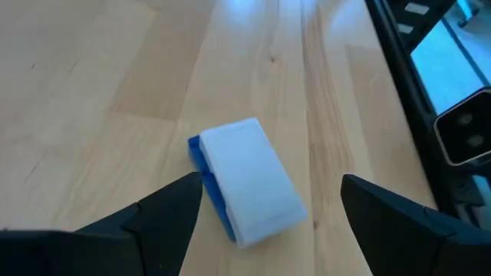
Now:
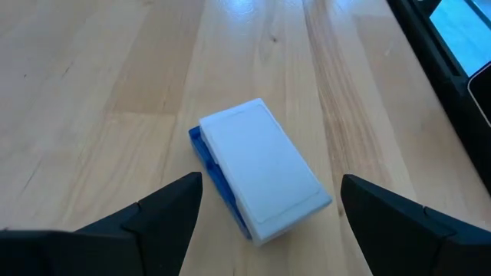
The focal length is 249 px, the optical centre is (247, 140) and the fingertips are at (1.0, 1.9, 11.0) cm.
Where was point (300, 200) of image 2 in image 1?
[282, 212]
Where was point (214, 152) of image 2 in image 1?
[210, 162]
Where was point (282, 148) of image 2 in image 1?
[270, 165]
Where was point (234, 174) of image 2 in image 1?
[226, 183]
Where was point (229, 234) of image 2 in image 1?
[216, 236]
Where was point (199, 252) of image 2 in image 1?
[189, 250]
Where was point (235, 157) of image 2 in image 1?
[229, 169]
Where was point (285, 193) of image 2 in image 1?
[269, 205]
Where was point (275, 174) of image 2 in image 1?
[262, 187]
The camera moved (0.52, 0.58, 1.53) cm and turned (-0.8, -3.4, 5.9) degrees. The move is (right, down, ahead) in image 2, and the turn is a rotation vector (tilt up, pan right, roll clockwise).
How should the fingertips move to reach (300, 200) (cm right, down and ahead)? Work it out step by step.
Same point in image 1: (282, 212)
Lens distortion: small
Corrected for the turn = (282, 212) rotated by (0.8, 3.4, -5.9) degrees = (304, 204)
Shift in x = 304 − 300 = 4 px, too small to triangulate
Depth ≈ 10.0 cm
Right of the camera = (x − centre x) × depth ÷ focal length = (300 − 247) × 10.0 ÷ 249 = 2.1 cm
Down from the camera = (y − centre y) × depth ÷ focal length = (200 − 140) × 10.0 ÷ 249 = 2.4 cm
From the fingertips = (right, down, depth) − fingertips = (2.1, 2.4, 10.0) − (1.0, 1.9, 11.0) = (1.1, 0.5, -1.0) cm
Would the fingertips close on that exact spot? yes
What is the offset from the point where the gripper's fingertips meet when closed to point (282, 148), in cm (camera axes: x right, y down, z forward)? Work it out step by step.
Same point in image 1: (270, 165)
Lens distortion: small
Corrected for the turn = (270, 165) rotated by (0.8, 3.4, -5.9) degrees = (287, 158)
Shift in y = 158 − 148 = 10 px
Pixels from centre = 158 − 140 = 18 px
Depth = (focal length × move down − pixels from centre × move ahead) ÷ shift = (249 × 0.58 − 18 × 1.53) ÷ 10 = (144.42 − 27.54) ÷ 10 = 116.88 ÷ 10 = 11.7 cm
Right of the camera = (x − centre x) × depth ÷ focal length = (282 − 247) × 11.7 ÷ 249 = 1.6 cm
Down from the camera = (y − centre y) × depth ÷ focal length = (148 − 140) × 11.7 ÷ 249 = 0.4 cm
From the fingertips = (right, down, depth) − fingertips = (1.6, 0.4, 11.7) − (1.0, 1.9, 11.0) = (0.6, -1.5, 0.7) cm
Would the fingertips close on that exact spot? maybe
